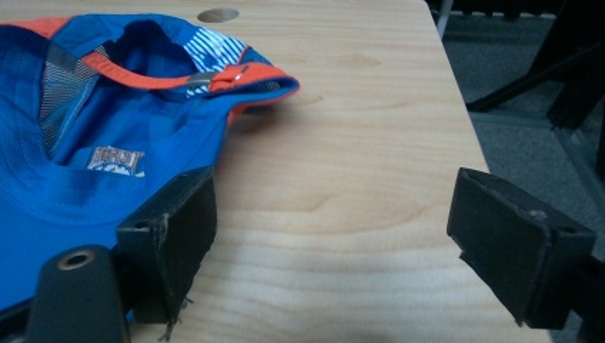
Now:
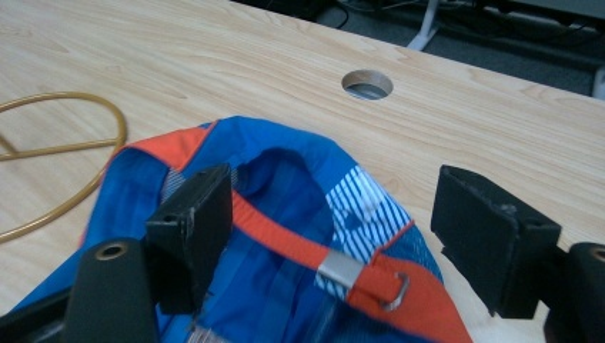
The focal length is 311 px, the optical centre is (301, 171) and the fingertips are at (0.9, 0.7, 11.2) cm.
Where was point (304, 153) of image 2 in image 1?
[159, 22]
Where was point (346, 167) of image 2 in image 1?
[195, 29]
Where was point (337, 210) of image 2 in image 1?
[195, 55]
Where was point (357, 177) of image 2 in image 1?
[205, 32]
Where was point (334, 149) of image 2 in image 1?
[185, 24]
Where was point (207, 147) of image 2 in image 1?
[74, 27]
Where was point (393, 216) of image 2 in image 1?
[235, 45]
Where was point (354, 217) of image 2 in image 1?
[209, 56]
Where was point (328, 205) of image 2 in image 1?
[188, 53]
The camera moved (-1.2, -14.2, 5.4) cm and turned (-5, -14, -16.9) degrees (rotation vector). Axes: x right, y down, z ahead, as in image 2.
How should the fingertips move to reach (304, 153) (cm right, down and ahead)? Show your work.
Match in image 1: (159, 22)
Lens distortion: small
Without the rotation = (159, 22) rotated by (5, 14, 16.9) degrees = (289, -26)
Disparity in y = -26 − 153 = -179 px
Pixels from centre = -26 − 171 = -197 px
Depth = (focal length × move down − pixels from centre × move ahead) ÷ disparity = (311 × (-14.2) − (-197) × 5.4) ÷ (-179) = (-4416.2 − (-1063.8)) ÷ (-179) = -3352.4 ÷ (-179) = 18.7 cm
Right of the camera = (x − centre x) × depth ÷ focal length = (304 − 301) × 18.7 ÷ 311 = 0.2 cm
Down from the camera = (y − centre y) × depth ÷ focal length = (153 − 171) × 18.7 ÷ 311 = -1.1 cm
From the fingertips = (right, down, depth) − fingertips = (0.2, -1.1, 18.7) − (0.9, 0.7, 11.2) = (-0.7, -1.8, 7.5) cm
Would closing now pinch that exact spot? no
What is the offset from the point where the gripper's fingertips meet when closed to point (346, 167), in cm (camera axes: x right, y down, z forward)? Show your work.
Match in image 1: (195, 29)
Lens distortion: small
Without the rotation = (195, 29) rotated by (5, 14, 16.9) degrees = (320, -13)
Disparity in y = -13 − 167 = -180 px
Pixels from centre = -13 − 171 = -184 px
Depth = (focal length × move down − pixels from centre × move ahead) ÷ disparity = (311 × (-14.2) − (-184) × 5.4) ÷ (-180) = (-4416.2 − (-993.6)) ÷ (-180) = -3422.6 ÷ (-180) = 19.0 cm
Right of the camera = (x − centre x) × depth ÷ focal length = (346 − 301) × 19.0 ÷ 311 = 2.7 cm
Down from the camera = (y − centre y) × depth ÷ focal length = (167 − 171) × 19.0 ÷ 311 = -0.2 cm
From the fingertips = (right, down, depth) − fingertips = (2.7, -0.2, 19.0) − (0.9, 0.7, 11.2) = (1.8, -0.9, 7.8) cm
Would closing now pinch that exact spot? no
